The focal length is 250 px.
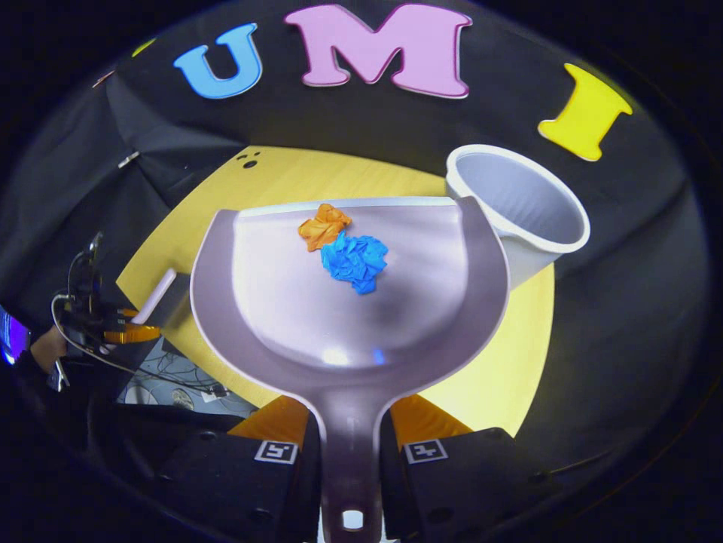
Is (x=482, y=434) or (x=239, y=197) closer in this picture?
(x=482, y=434)

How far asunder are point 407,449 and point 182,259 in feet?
1.73

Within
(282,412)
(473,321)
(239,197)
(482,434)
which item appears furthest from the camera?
(239,197)

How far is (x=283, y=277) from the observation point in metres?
0.17

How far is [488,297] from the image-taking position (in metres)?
0.13

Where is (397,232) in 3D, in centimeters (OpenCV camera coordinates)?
(2.7, -3.3, 17.5)

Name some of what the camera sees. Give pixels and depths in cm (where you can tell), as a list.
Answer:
- white garbage bin (528, 219)
- blue paper wad (354, 260): 16.2 cm
- pale dustpan (347, 332): 15.0 cm
- broom (155, 296)
- orange paper wad (324, 225): 17.1 cm
- table (513, 362): 28.2 cm

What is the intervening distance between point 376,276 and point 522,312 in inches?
11.87

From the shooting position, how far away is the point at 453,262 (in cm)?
16.5

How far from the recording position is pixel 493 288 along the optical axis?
0.440 ft

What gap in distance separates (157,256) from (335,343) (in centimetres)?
53.2

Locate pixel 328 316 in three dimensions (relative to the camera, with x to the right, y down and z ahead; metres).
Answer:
(-0.021, 0.033, 0.154)

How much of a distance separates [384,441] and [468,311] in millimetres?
104

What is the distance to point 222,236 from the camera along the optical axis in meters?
0.16

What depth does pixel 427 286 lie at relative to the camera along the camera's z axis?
0.16m

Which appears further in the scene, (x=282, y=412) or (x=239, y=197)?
(x=239, y=197)

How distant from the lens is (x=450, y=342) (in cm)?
13.4

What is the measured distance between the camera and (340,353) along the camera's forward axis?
14.3 cm
